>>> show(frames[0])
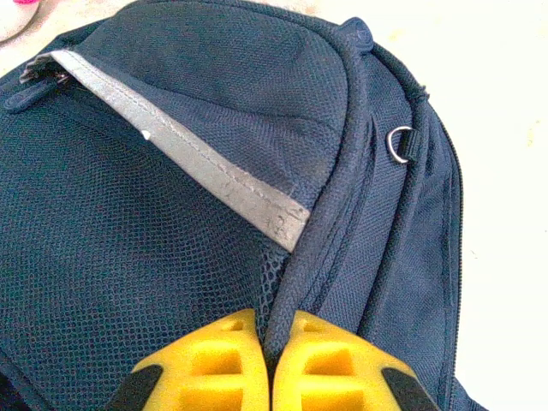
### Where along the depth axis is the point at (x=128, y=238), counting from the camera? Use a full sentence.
The range from the camera to the point at (x=128, y=238) is 5.2 inches.

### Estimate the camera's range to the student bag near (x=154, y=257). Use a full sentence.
The image puts the student bag near (x=154, y=257) at a depth of 5.0 inches.

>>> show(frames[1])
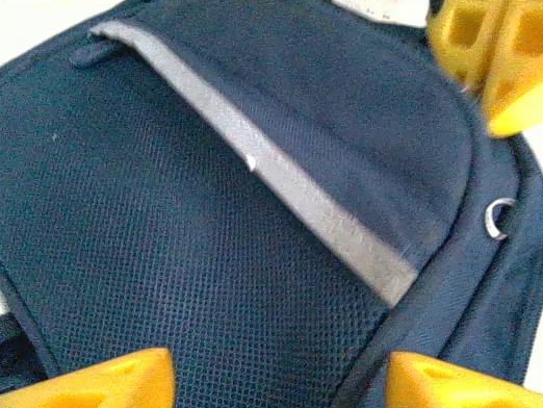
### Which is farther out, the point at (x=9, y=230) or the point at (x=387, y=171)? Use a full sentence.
When the point at (x=9, y=230) and the point at (x=387, y=171) are compared by camera distance, the farther is the point at (x=9, y=230).

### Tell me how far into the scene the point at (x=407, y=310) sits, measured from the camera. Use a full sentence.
The estimated depth of the point at (x=407, y=310) from the camera is 3.9 inches.

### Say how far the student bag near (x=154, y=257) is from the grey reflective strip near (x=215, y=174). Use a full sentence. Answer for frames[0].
The distance separating the student bag near (x=154, y=257) and the grey reflective strip near (x=215, y=174) is roughly 2.0 inches.

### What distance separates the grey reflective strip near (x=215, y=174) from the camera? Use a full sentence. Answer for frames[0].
The camera sees the grey reflective strip near (x=215, y=174) at a depth of 3.6 inches.

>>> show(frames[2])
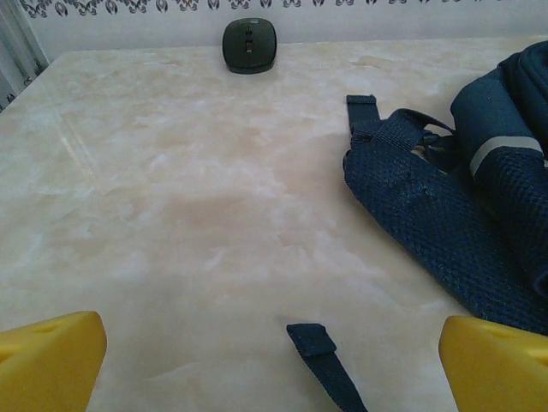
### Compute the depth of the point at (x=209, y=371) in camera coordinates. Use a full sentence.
From the viewpoint of this photo, the point at (x=209, y=371) is 6.0 inches away.

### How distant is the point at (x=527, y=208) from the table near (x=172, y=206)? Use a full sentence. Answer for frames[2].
Going straight from the table near (x=172, y=206) to the point at (x=527, y=208) covers 7.7 inches.

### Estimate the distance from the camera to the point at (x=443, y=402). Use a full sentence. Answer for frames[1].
The point at (x=443, y=402) lies at roughly 2.6 inches from the camera.

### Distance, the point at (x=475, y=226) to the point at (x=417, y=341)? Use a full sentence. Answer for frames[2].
The point at (x=475, y=226) and the point at (x=417, y=341) are 2.8 inches apart.

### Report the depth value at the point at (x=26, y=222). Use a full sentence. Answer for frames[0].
The image puts the point at (x=26, y=222) at a depth of 5.7 inches.

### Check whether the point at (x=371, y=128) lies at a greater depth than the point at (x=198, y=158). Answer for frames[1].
No

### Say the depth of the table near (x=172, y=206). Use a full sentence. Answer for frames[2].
The camera is separated from the table near (x=172, y=206) by 8.9 inches.

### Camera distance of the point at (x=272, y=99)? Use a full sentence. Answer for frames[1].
The camera sees the point at (x=272, y=99) at a depth of 5.9 inches.

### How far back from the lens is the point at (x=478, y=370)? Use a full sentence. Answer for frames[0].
The distance between the lens and the point at (x=478, y=370) is 7.5 inches.

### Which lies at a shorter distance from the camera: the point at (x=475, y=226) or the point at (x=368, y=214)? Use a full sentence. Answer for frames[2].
Of the point at (x=475, y=226) and the point at (x=368, y=214), the one in front from the camera's view is the point at (x=475, y=226).

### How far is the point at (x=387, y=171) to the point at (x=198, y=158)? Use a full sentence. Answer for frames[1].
Taking depth into account, the point at (x=387, y=171) and the point at (x=198, y=158) are 2.9 inches apart.

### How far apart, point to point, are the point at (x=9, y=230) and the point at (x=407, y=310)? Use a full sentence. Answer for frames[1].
The 3D distance between the point at (x=9, y=230) and the point at (x=407, y=310) comes to 6.5 inches.

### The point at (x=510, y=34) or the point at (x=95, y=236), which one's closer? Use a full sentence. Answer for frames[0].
For the point at (x=95, y=236) versus the point at (x=510, y=34), closer to the camera is the point at (x=95, y=236).

